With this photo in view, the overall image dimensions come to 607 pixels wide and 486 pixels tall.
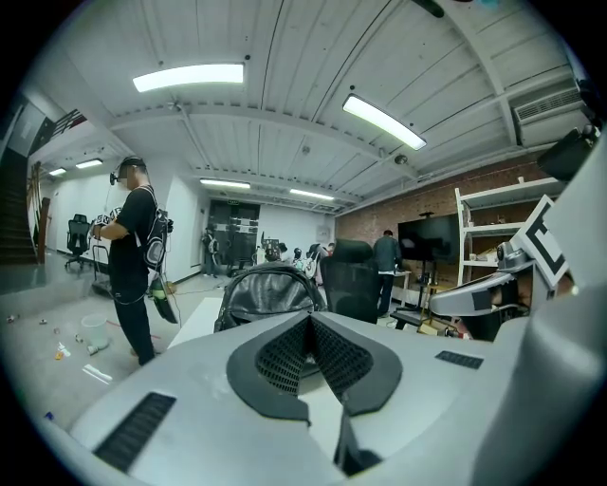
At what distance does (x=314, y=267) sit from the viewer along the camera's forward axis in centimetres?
230.6

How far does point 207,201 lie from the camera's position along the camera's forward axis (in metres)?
4.070

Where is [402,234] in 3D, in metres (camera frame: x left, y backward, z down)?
(-1.856, -2.514, -0.147)

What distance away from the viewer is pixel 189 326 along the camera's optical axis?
1.189 ft

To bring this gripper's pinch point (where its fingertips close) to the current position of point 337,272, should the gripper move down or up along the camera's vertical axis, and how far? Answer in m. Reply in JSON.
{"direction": "down", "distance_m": 0.157}

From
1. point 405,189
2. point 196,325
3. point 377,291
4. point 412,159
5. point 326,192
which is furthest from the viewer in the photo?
point 326,192

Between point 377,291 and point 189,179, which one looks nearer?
point 377,291

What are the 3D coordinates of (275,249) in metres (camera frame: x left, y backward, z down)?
(0.420, -1.861, 0.089)

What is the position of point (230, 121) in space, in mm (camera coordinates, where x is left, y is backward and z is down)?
(1152, -1630, -1831)

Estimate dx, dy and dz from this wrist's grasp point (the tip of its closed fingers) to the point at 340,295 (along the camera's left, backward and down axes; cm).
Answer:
(-22.0, -82.6, 31.1)

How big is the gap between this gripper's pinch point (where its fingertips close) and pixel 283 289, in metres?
0.229

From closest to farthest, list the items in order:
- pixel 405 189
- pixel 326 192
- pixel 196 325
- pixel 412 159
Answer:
pixel 196 325, pixel 412 159, pixel 405 189, pixel 326 192

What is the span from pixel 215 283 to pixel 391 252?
406.4 centimetres

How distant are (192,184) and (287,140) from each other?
2.741 meters

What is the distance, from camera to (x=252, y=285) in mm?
299

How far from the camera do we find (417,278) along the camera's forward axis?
2344mm

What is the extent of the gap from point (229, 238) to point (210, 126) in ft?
11.333

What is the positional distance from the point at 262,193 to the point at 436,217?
4.317 meters

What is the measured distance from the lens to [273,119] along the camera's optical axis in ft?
4.972

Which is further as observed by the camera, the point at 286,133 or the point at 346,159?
the point at 346,159

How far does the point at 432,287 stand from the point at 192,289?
4.404 meters

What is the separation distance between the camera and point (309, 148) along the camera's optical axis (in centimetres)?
233.1

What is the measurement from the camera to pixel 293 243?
195.64 inches

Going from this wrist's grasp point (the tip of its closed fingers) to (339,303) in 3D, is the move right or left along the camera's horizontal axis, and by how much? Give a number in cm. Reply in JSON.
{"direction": "right", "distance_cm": 20.6}

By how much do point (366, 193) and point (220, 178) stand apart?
400.0cm

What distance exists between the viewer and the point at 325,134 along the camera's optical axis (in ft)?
5.728
